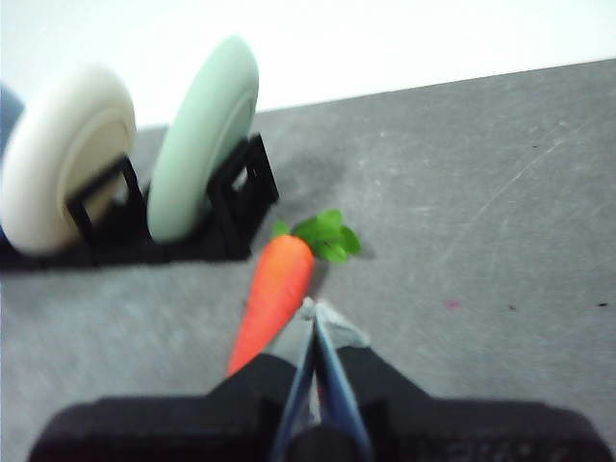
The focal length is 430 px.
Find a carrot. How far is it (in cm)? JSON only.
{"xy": [283, 273], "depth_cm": 31.9}
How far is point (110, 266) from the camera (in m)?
0.44
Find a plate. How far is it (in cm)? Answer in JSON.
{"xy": [215, 115], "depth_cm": 33.3}
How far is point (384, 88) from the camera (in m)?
0.74
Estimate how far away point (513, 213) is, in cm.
37.1
